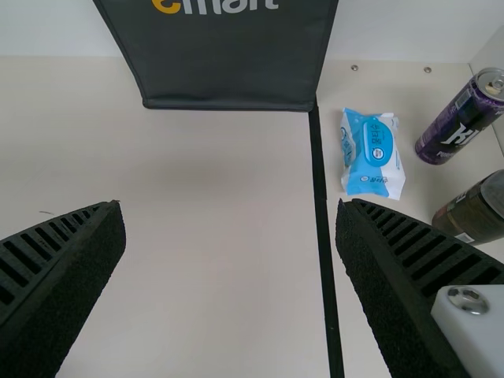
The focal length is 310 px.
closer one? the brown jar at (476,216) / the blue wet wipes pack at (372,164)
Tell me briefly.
Should be the brown jar.

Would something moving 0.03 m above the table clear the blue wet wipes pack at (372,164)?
No

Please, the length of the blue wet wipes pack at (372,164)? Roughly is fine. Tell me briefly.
Maybe 0.12 m.

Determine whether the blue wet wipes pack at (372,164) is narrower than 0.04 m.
No

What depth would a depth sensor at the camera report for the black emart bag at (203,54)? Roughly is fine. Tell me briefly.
Looks like 0.44 m.

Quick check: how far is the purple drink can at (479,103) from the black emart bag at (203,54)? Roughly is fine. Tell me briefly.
0.37 m or so.

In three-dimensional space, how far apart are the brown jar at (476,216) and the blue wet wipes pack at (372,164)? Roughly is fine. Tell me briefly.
Roughly 0.14 m in a straight line.

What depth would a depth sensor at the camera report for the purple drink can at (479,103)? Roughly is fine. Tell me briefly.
Estimated at 0.38 m.

